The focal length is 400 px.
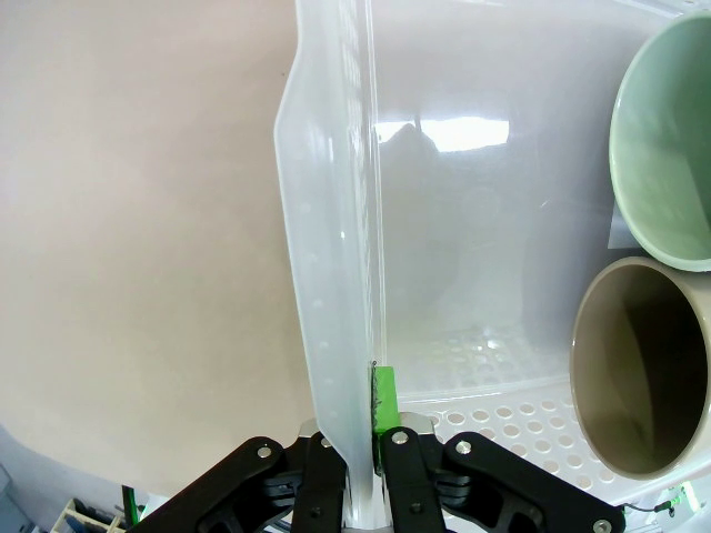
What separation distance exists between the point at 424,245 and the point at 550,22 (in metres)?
0.117

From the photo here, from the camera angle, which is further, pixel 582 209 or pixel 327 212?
pixel 582 209

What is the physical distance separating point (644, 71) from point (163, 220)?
0.786 ft

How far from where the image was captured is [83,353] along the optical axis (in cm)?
23.6

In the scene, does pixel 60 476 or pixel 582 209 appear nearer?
pixel 582 209

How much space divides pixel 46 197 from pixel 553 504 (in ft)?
0.900

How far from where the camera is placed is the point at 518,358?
0.205 meters

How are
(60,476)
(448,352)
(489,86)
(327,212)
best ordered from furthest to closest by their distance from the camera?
(60,476)
(448,352)
(489,86)
(327,212)

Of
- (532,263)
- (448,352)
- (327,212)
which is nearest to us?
(327,212)

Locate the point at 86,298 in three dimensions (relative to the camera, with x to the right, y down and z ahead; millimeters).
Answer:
(-170, 16, 214)

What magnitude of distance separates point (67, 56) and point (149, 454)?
0.292 meters

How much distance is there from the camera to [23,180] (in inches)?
7.25

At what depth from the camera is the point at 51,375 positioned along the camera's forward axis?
253 mm

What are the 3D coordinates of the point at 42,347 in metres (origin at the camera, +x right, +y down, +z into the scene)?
(-0.241, 0.058, 0.240)

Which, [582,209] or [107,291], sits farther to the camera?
[107,291]

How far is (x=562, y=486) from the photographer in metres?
0.074

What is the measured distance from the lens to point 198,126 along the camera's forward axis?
0.546 feet

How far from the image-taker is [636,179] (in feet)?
0.487

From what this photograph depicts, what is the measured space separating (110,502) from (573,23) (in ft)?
10.060

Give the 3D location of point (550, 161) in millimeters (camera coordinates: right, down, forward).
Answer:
(86, -49, 159)

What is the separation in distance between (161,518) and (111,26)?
207mm

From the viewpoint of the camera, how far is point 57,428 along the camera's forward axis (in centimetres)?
28.5

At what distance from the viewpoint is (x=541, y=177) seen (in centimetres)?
16.2
